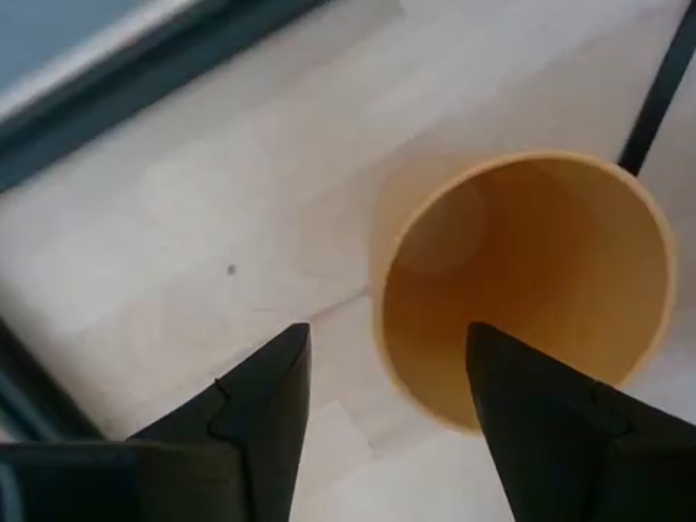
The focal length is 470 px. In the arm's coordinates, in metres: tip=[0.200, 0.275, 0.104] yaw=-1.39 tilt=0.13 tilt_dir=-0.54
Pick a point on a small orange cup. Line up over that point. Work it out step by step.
Small orange cup: pixel (528, 290)
Spot straight below the gripper: (387, 337)
Error right in the image: about 0.062 m
Error up in the image: about -0.007 m, after correcting for the viewing angle (in raw pixels, the point is above the landing spot)
Image right, in the arm's axes = (cos(yaw), sin(yaw)) = (cos(-1.39), sin(-1.39)) = (0.180, -0.984)
Image up, in the arm's axes = (-sin(yaw), cos(yaw)) = (0.984, 0.180)
Move = error right * image right + error up * image up = 0.062 * (0.180, -0.984) + (-0.007) * (0.984, 0.180) = (0.004, -0.062) m
New position = tip + move = (0.200, 0.275) + (0.004, -0.062) = (0.204, 0.213) m
Distance to move = sqrt(0.004^2 + (-0.062)^2) = 0.062 m
Lined up already (within 0.02 m)? 0.062 >= 0.02, so no
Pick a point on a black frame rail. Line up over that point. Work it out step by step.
Black frame rail: pixel (52, 154)
Spot straight below the gripper: (387, 337)
Error right in the image: about -0.118 m
Error up in the image: about 0.044 m
Image right, in the arm's axes = (cos(yaw), sin(yaw)) = (cos(-1.39), sin(-1.39)) = (0.180, -0.984)
Image up, in the arm's axes = (-sin(yaw), cos(yaw)) = (0.984, 0.180)
Move = error right * image right + error up * image up = -0.118 * (0.180, -0.984) + 0.044 * (0.984, 0.180) = (0.022, 0.124) m
New position = tip + move = (0.200, 0.275) + (0.022, 0.124) = (0.222, 0.399) m
Distance to move = sqrt(0.022^2 + 0.124^2) = 0.126 m
Lined up already (within 0.02 m)? 0.126 >= 0.02, so no
